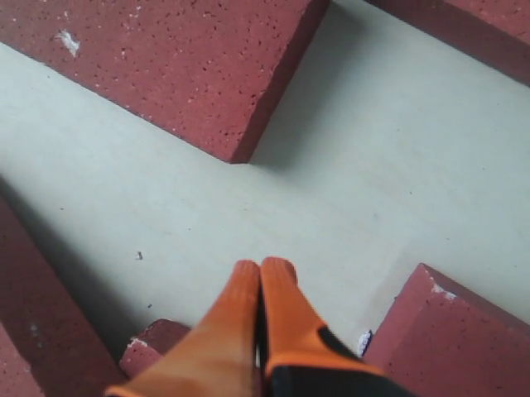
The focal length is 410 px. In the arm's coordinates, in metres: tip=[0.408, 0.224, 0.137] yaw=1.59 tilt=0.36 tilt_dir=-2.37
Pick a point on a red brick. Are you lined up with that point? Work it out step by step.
Red brick: pixel (54, 356)
Spot straight below the gripper: (316, 209)
Gap right in the image ≈ -0.131 m
Gap up in the image ≈ -0.076 m
Image right, in the arm's axes = (cos(yaw), sin(yaw)) = (cos(1.59), sin(1.59)) = (-0.019, 1.000)
Image up, in the arm's axes = (-sin(yaw), cos(yaw)) = (-1.000, -0.019)
Move = gap right * image right + gap up * image up = -0.131 * (-0.019, 1.000) + (-0.076) * (-1.000, -0.019) = (0.078, -0.130) m
Target = tip + move = (0.408, 0.224) + (0.078, -0.130) = (0.486, 0.094) m
Distance to move = sqrt(0.078^2 + (-0.130)^2) = 0.152 m
Lined up (within 0.02 m)? 0.152 >= 0.02, so no
